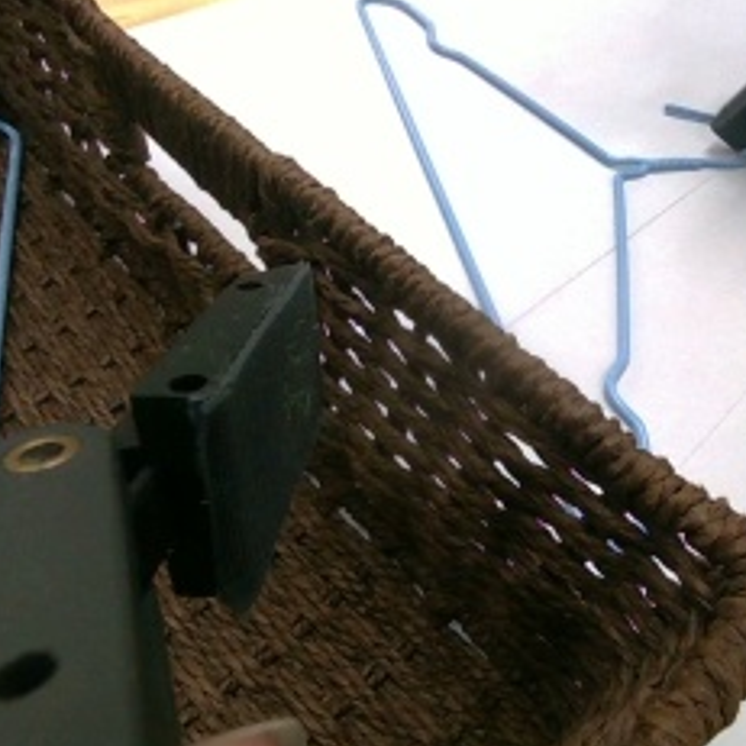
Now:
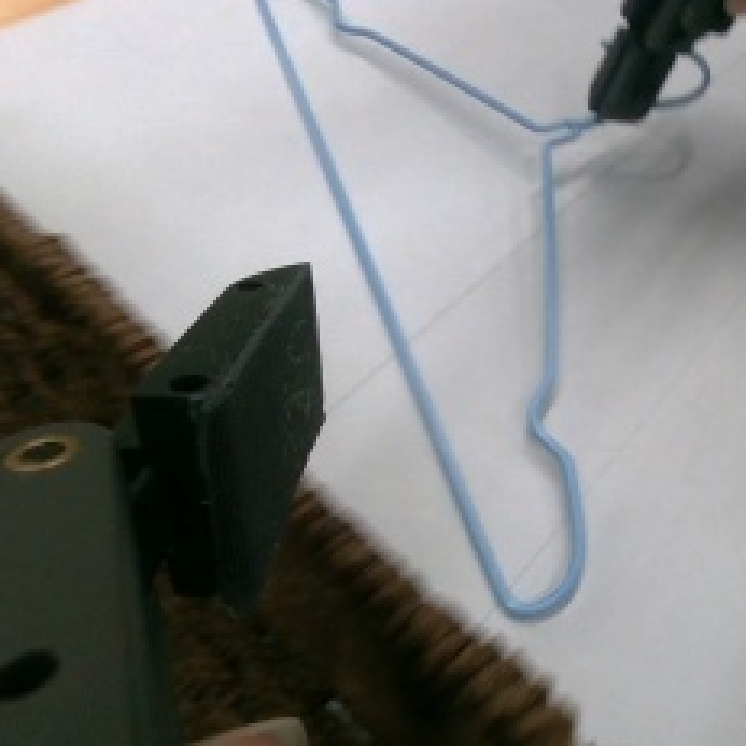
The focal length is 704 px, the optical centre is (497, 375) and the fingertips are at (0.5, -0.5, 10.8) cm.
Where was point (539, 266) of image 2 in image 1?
[613, 278]
